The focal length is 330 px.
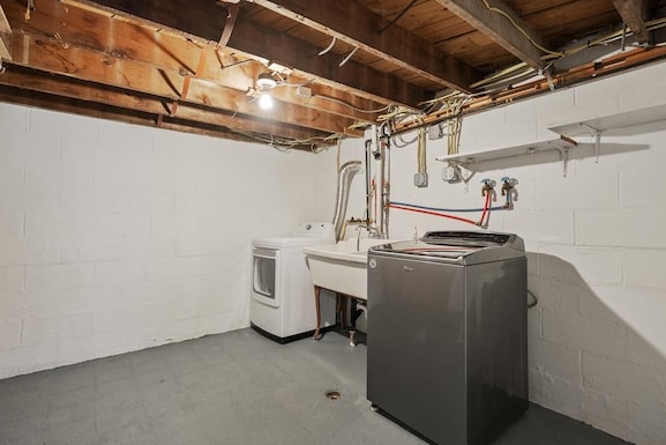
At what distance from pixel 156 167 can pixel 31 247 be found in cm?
112

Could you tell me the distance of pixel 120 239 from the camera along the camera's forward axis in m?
2.99

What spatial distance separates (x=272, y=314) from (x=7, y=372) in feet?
6.50

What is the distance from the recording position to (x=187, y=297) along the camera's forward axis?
3.30 meters

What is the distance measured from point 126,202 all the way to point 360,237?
2.18 metres

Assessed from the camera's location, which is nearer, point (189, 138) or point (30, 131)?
point (30, 131)

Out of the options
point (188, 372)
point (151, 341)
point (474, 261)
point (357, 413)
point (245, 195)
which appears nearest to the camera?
point (474, 261)

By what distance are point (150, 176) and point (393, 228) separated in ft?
7.53

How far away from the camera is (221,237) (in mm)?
3525

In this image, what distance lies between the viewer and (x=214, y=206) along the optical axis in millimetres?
3489

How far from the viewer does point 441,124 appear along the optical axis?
2.69 meters

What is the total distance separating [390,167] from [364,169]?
1.21ft

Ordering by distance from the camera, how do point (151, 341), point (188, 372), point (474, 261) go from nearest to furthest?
point (474, 261) < point (188, 372) < point (151, 341)

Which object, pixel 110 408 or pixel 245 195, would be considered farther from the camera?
pixel 245 195

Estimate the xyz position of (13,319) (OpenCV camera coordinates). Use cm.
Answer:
(-240, 73, 255)

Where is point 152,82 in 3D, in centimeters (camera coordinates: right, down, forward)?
(-124, -96, 236)

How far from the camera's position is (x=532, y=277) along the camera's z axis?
83.4 inches

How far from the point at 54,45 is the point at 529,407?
3.68 m

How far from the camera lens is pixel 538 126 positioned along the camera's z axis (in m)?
2.14

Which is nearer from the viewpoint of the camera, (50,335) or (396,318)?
(396,318)

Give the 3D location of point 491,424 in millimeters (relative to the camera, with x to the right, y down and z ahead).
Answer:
(836, 1067, 1695)

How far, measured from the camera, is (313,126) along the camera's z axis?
310 centimetres

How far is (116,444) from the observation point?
1751 mm
